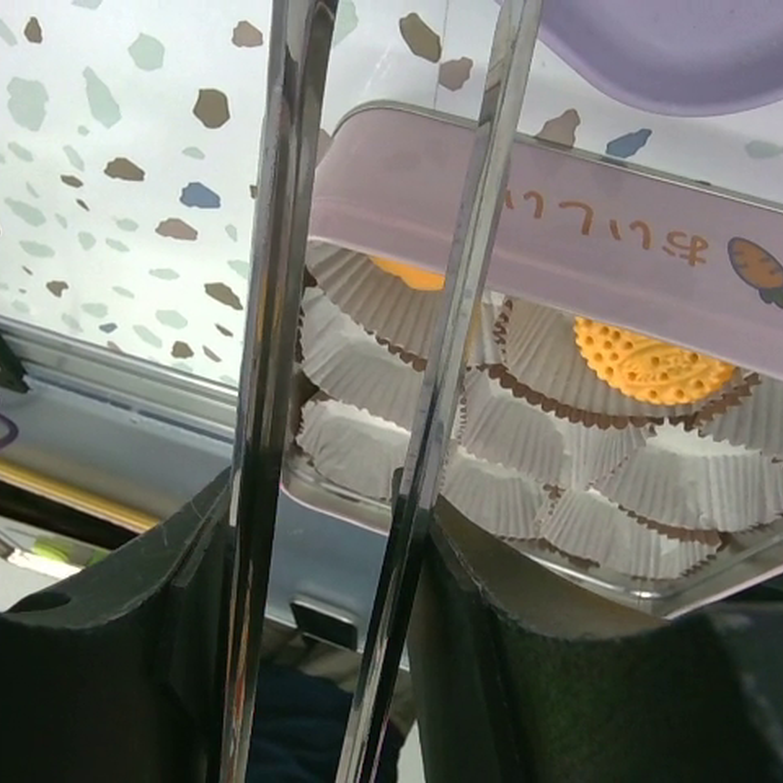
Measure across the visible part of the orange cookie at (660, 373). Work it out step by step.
Actual size ≈ 4.1 cm
Edge pixels: (580, 348), (715, 391)
Apparent size = √((715 − 580)² + (391 − 348)²) = 142 px
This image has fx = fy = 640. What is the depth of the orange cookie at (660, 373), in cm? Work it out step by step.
Depth = focal length × actual size ÷ apparent size = 640 × 4.1 ÷ 142 = 18.5 cm
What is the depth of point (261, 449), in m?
0.088
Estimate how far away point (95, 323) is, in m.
0.360
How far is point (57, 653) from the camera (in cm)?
4.5
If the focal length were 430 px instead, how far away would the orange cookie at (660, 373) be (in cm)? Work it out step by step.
Depth = focal length × actual size ÷ apparent size = 430 × 4.1 ÷ 142 = 12.4 cm
